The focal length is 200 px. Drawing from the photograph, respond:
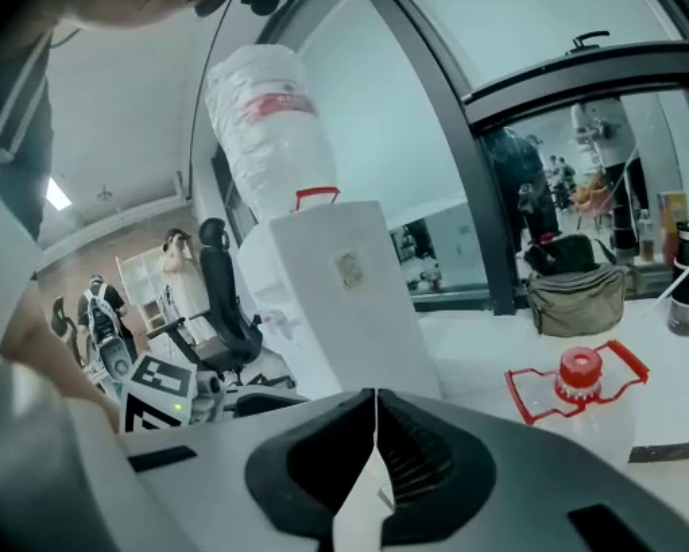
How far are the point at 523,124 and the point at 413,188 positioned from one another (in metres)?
0.467

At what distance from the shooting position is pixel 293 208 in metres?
0.442

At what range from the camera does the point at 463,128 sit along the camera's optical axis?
1.538 feet

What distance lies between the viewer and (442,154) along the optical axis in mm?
619

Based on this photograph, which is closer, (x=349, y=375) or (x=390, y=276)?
(x=349, y=375)

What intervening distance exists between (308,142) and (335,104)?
71.8 cm

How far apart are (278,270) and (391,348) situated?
296 mm

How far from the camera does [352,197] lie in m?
1.003

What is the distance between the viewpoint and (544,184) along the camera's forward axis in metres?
0.466

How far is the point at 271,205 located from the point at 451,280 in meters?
0.773

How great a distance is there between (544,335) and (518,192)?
0.494 m

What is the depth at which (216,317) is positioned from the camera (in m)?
1.080

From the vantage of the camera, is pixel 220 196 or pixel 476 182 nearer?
pixel 476 182

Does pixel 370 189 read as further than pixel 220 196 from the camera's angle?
No

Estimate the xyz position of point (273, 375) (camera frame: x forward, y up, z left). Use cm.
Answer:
(164.1, -85.3, 64.1)

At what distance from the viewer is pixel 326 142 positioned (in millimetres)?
439

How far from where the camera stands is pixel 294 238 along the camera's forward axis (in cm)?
33.3

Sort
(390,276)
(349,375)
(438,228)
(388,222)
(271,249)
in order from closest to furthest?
(271,249) → (349,375) → (390,276) → (438,228) → (388,222)

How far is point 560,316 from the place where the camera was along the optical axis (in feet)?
1.038

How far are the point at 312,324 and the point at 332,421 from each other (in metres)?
0.268

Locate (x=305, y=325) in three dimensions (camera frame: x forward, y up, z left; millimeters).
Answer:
(336, -83, 66)

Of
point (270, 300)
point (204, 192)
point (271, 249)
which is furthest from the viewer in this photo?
point (204, 192)

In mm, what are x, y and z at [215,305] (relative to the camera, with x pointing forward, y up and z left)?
(1075, -156, 735)
